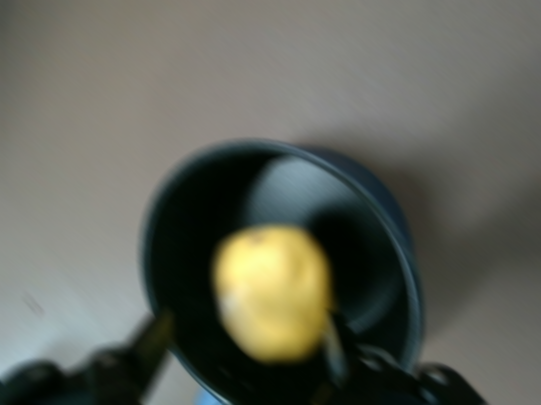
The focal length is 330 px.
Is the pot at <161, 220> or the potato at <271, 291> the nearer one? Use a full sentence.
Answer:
Looking at the pot at <161, 220> and the potato at <271, 291>, the camera sits closer to the potato.
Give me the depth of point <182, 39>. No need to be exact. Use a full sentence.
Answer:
From where the picture was taken, point <182, 39> is about 28 cm away.
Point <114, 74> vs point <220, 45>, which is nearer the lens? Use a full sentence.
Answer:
Looking at point <114, 74> and point <220, 45>, what sits nearer the lens is point <220, 45>.
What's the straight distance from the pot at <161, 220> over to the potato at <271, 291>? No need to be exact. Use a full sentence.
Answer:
From the pot at <161, 220> to the potato at <271, 291> it is 9 cm.
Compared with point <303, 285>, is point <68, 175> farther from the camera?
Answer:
yes
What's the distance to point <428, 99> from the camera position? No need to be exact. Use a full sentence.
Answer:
From the viewpoint of this photo, point <428, 99> is 21 cm away.
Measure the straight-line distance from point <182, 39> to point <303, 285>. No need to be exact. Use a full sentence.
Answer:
The real-world distance between point <182, 39> and point <303, 285> is approximately 23 cm.
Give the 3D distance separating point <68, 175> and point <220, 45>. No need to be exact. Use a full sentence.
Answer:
The distance from point <68, 175> to point <220, 45> is 24 cm.
